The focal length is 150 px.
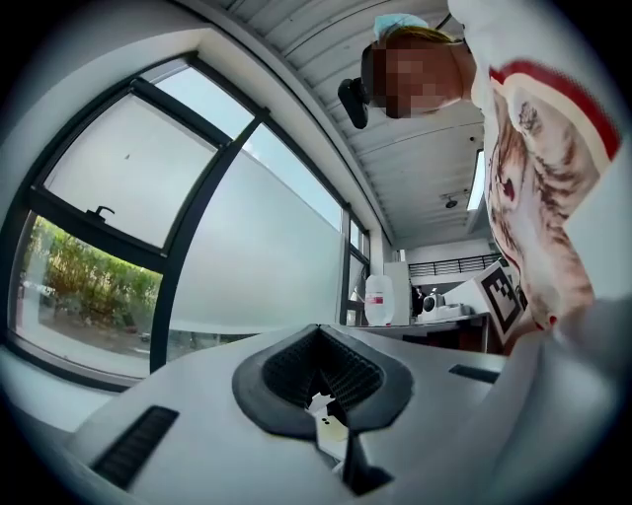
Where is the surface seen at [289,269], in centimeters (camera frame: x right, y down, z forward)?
(-23.2, 15.4, 123.9)

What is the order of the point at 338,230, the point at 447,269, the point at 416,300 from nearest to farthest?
1. the point at 338,230
2. the point at 416,300
3. the point at 447,269

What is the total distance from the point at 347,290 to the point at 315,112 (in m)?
2.045

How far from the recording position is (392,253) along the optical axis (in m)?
3.754

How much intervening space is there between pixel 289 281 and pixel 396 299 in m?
1.865

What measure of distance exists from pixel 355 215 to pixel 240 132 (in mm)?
2118

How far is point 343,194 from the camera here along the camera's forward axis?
2.155 meters

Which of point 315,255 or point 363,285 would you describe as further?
point 363,285

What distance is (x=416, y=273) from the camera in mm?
7245

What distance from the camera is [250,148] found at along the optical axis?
1.030 meters

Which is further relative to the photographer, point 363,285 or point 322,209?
point 363,285

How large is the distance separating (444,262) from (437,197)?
255.68 inches

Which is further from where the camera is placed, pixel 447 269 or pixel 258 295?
pixel 447 269

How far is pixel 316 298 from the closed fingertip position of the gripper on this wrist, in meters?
1.426

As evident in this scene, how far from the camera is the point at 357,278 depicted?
94.40 inches

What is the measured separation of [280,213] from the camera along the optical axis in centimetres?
122.9

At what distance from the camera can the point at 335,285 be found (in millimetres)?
1789

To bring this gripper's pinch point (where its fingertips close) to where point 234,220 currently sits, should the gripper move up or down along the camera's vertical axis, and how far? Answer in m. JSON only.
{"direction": "up", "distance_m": 0.258}

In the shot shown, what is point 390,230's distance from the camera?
3277mm

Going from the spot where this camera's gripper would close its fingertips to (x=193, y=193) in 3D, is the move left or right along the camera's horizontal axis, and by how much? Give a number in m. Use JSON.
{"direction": "left", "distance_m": 0.682}

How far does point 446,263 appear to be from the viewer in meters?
6.411

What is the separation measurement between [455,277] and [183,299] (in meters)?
9.573

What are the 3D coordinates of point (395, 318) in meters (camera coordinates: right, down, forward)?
(1.236, 1.055, 2.089)

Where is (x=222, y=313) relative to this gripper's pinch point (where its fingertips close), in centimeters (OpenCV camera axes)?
(-56.8, 31.3, 65.2)

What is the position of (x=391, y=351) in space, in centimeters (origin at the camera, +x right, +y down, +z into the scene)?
(3.8, 5.1, 6.3)

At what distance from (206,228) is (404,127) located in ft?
7.250

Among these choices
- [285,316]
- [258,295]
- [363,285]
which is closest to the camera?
[258,295]
